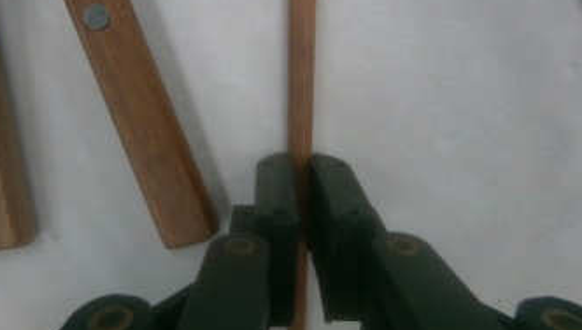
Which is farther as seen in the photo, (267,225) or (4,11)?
(4,11)

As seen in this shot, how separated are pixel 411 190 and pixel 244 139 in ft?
0.166

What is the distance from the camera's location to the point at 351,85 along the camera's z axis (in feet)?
0.350

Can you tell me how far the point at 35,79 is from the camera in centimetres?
9.9

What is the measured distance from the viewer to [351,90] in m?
0.107

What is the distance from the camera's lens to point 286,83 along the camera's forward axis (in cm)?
10.5

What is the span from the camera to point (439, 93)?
10.9 centimetres

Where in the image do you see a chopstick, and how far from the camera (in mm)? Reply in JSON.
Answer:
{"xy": [300, 53], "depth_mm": 103}

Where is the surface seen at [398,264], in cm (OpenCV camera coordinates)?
(1.7, 1.6, 6.3)

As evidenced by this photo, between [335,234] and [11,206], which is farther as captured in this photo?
[11,206]

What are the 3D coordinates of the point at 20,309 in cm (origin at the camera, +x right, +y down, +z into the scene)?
(-8.3, 4.4, 11.1)

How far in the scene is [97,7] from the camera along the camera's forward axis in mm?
86

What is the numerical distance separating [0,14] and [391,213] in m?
0.121

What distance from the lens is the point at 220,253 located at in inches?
2.55

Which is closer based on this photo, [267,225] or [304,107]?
[267,225]

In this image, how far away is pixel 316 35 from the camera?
10.3cm

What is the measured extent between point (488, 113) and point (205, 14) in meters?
0.083
